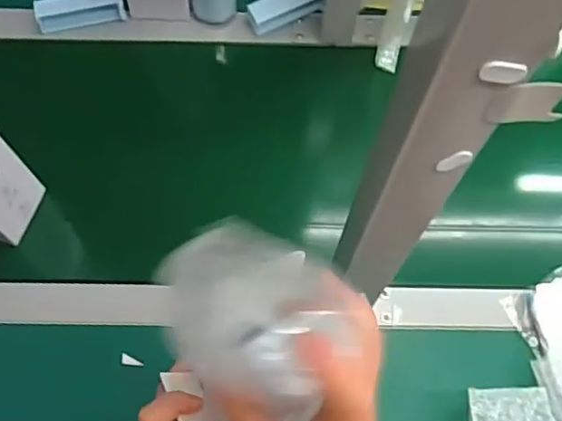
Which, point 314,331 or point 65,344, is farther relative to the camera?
point 65,344

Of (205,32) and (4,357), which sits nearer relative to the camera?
(4,357)

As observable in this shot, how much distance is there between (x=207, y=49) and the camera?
2.578 feet

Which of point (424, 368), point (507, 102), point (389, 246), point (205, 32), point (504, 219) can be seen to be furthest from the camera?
point (205, 32)

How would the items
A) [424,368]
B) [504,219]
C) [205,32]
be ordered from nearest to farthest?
[424,368] < [504,219] < [205,32]

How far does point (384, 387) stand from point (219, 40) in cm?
45.2

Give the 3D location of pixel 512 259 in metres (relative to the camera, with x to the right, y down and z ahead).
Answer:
(0.244, 0.053, 0.619)

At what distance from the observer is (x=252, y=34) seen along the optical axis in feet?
2.331

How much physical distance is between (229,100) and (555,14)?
2.129 feet

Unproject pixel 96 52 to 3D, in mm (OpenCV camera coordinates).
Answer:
(-221, -187, 704)

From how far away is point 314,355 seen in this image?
9.99 inches

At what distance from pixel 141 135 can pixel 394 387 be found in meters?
0.453

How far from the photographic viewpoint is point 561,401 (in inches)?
19.53

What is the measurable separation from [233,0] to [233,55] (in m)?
0.117

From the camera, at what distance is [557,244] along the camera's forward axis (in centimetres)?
60.8

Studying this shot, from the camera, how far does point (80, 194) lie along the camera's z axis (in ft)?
2.357

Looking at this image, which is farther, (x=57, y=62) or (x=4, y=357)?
(x=57, y=62)

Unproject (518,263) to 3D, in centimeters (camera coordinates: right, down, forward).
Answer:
(24.9, 5.7, 61.7)

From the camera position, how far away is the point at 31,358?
626 mm

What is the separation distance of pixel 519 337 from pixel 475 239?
11.5 centimetres

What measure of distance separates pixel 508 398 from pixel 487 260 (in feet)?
0.590

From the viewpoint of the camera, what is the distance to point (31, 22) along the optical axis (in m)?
0.674

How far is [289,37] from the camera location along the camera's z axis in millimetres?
709
